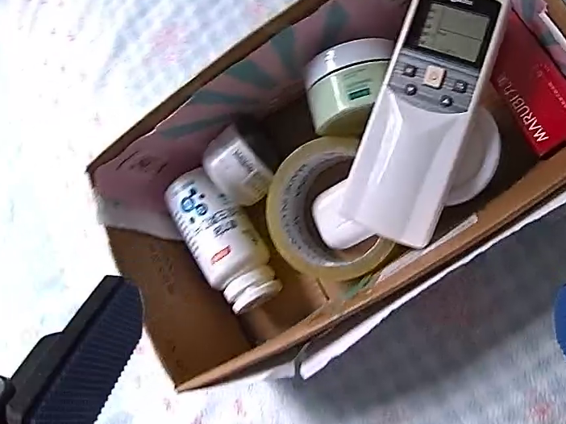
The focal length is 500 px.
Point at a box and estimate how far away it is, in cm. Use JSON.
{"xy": [202, 342], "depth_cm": 31.5}
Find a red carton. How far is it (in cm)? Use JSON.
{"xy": [547, 110], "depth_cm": 28.2}
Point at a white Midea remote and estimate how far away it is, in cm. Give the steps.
Pixel: (439, 69)
Edges: (380, 91), (468, 123)
Size in pixels = sqrt((468 - 380)^2 + (123 - 91)^2) = 94 px
Physical size: about 5.4 cm
Distance = focal length * physical size / size in pixels = 500 * 5.4 / 94 = 28.7 cm
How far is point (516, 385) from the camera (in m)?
0.289
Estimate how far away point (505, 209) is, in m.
0.239
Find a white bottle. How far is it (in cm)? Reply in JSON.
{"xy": [220, 237], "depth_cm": 33.4}
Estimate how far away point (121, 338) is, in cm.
9.8
